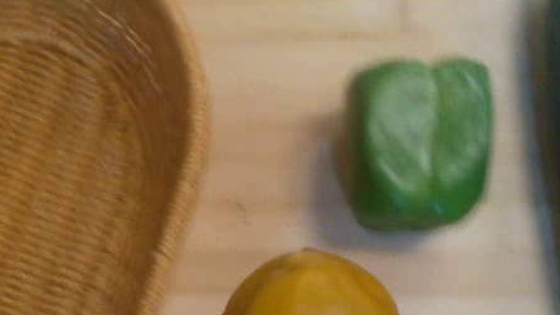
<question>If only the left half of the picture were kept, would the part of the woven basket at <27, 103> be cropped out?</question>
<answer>no</answer>
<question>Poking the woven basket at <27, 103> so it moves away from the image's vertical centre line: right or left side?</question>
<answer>right</answer>
